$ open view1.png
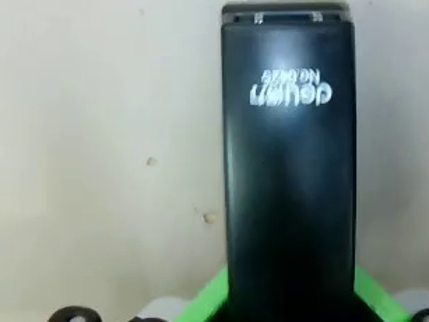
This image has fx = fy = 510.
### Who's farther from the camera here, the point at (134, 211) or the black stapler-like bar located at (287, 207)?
point at (134, 211)

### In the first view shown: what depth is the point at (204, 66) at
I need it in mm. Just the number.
154

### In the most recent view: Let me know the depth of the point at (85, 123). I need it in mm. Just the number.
160

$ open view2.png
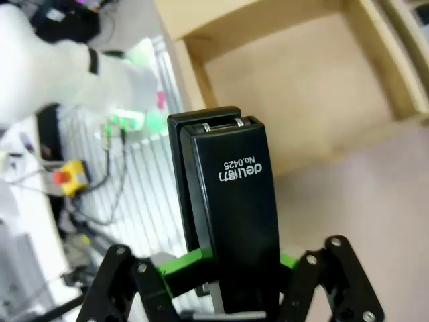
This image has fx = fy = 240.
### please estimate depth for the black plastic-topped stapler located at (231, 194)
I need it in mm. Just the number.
101

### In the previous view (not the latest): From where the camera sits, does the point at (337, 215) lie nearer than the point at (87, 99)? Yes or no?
Yes.

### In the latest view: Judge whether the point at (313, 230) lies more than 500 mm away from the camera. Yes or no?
No.

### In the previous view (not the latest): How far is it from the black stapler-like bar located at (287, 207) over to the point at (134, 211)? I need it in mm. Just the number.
72

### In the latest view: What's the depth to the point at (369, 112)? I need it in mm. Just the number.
264

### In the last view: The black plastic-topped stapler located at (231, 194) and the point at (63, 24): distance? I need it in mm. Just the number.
1967

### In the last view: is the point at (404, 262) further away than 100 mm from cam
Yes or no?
Yes.

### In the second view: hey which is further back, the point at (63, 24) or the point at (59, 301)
point at (63, 24)

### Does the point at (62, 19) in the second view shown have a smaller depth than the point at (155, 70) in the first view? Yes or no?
No.

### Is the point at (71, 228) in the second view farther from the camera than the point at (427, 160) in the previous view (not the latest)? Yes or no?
Yes.

